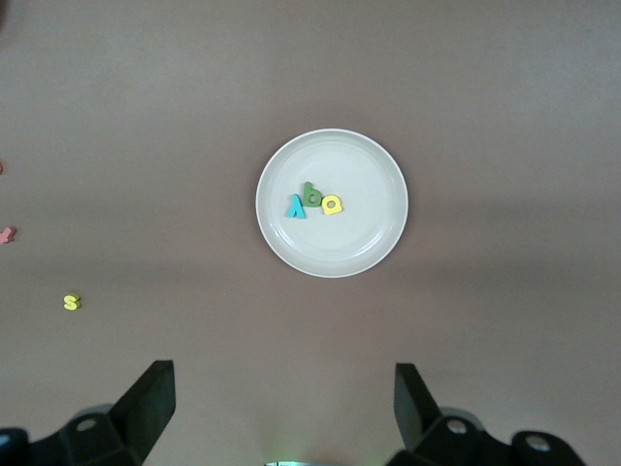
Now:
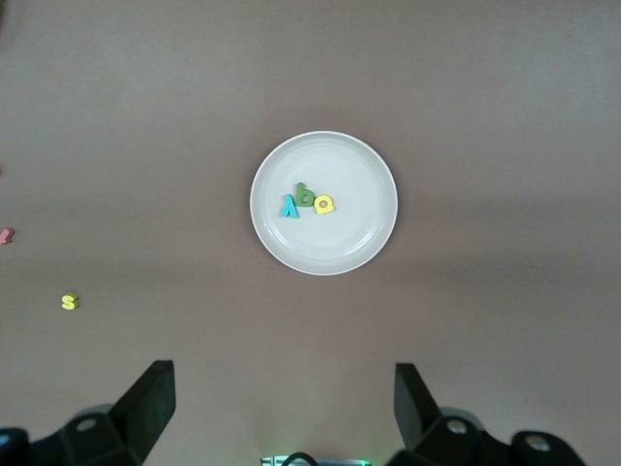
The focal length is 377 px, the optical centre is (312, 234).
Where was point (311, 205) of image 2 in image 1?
[319, 205]
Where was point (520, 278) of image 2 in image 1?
[534, 282]
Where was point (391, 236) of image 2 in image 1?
[401, 238]
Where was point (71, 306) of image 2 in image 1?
[73, 306]
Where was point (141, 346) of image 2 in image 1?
[143, 347]
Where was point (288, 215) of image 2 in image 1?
[295, 215]
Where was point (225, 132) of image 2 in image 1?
[231, 130]
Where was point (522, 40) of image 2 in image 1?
[540, 34]
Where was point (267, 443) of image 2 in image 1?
[271, 448]
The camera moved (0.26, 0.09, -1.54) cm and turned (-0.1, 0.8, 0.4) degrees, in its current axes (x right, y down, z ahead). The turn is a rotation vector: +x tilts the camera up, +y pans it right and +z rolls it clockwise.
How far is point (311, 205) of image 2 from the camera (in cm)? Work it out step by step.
Match in image 1: (319, 205)
Lens distortion: small
With the camera's turn undone = (319, 205) rotated by (0.1, -0.8, -0.4) degrees = (314, 204)
Disparity in x = 314 - 311 = 3 px, too small to triangulate
Depth ≈ 52.8 cm
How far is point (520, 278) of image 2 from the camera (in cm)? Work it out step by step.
Match in image 1: (534, 282)
Lens distortion: small
With the camera's turn undone = (534, 282) rotated by (0.1, -0.8, -0.4) degrees = (527, 279)
Disparity in x = 527 - 520 = 7 px, too small to triangulate
Depth ≈ 54.7 cm
